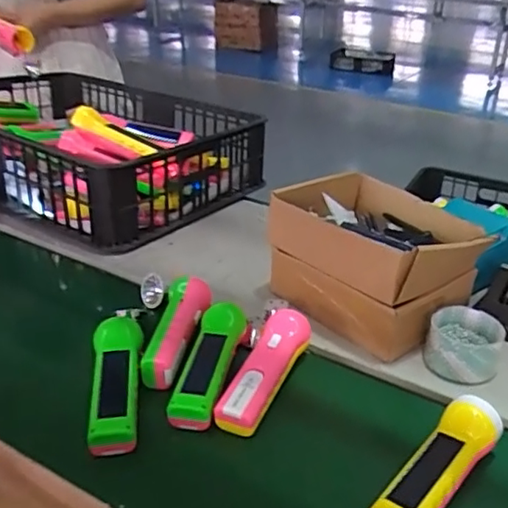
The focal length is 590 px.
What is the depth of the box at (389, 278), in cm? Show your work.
Opposite edges: (269, 203), (467, 302)
Real span ≈ 28.4 cm
Apparent span = sqrt((467 - 269)^2 + (302 - 203)^2) = 221 px
Depth = focal length * real span / apparent span = 590 * 28.4 / 221 = 75.8 cm
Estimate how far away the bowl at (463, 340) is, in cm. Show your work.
Opposite edges: (424, 345), (503, 345)
Real span ≈ 9.0 cm
Apparent span = 503 - 424 = 79 px
Depth = focal length * real span / apparent span = 590 * 9.0 / 79 = 67.2 cm
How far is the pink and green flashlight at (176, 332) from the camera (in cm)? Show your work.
Opposite edges: (198, 278), (146, 387)
Real span ≈ 13.7 cm
Apparent span = sqrt((198 - 146)^2 + (387 - 278)^2) = 121 px
Depth = focal length * real span / apparent span = 590 * 13.7 / 121 = 66.8 cm
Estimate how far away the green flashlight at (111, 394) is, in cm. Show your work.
Opposite edges: (119, 315), (110, 456)
Real span ≈ 14.3 cm
Apparent span = sqrt((119 - 110)^2 + (456 - 315)^2) = 141 px
Depth = focal length * real span / apparent span = 590 * 14.3 / 141 = 59.8 cm
